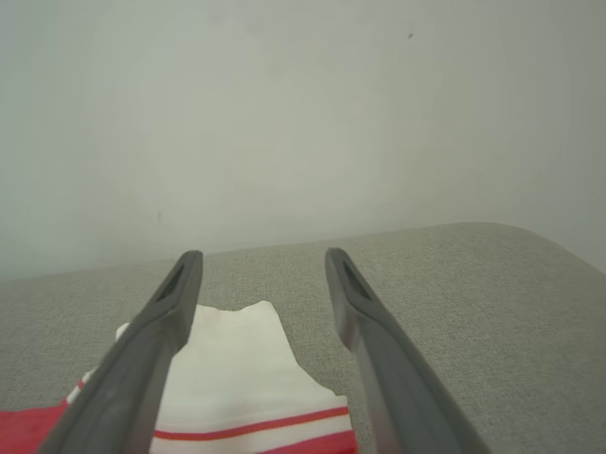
The estimated depth of the pale wall at pixel <274, 94> from the camera is 41.5 centimetres.
From the lens, pixel <305, 178> is about 46.5 centimetres away.
In this photo, of pixel <293, 178> and pixel <262, 366>, the more distant one is pixel <293, 178>.
